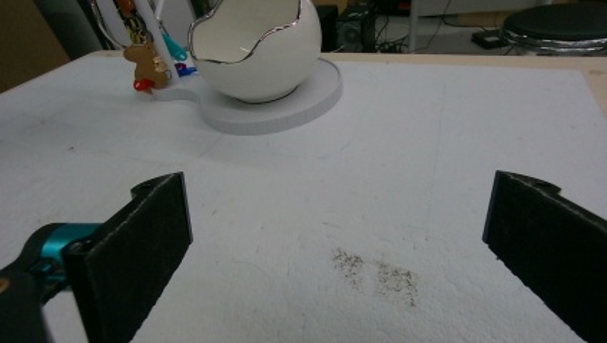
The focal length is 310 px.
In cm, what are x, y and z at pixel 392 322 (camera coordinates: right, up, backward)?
(4.6, -7.7, -15.8)

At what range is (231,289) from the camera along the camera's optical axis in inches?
7.26

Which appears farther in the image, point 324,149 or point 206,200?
point 324,149

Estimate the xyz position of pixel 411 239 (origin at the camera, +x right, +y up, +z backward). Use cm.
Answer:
(6.7, -4.3, -19.3)

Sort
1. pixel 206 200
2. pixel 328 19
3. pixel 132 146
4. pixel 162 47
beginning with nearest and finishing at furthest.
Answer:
pixel 206 200, pixel 132 146, pixel 162 47, pixel 328 19

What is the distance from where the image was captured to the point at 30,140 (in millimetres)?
369

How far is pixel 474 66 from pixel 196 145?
318mm

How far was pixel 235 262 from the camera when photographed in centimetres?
19.8

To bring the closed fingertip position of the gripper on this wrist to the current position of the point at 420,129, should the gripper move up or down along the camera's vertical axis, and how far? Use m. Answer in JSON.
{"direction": "up", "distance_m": 0.044}

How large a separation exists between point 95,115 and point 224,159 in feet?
0.770

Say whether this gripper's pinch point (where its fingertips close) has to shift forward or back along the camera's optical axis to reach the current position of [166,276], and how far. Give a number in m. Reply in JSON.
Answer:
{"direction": "back", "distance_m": 0.031}

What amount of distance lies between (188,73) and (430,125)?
32.0 cm

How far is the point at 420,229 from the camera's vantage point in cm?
19.8

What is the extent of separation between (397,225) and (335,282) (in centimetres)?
5.7

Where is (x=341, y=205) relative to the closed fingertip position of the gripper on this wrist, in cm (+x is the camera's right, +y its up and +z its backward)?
(1.8, -1.8, -11.0)

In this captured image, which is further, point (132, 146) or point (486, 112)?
point (132, 146)

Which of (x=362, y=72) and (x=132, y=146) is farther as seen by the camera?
(x=362, y=72)

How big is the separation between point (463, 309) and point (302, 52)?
237mm

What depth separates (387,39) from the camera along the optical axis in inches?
80.39

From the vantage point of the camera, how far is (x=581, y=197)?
0.650ft

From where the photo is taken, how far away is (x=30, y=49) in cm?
156.4

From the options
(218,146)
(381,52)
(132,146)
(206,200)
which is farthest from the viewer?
(381,52)

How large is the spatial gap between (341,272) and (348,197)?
0.199 feet

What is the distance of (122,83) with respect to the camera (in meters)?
0.470

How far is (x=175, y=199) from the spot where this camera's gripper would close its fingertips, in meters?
0.051

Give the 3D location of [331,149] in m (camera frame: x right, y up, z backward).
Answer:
(0.024, 0.019, -0.273)

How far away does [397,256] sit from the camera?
0.186 m
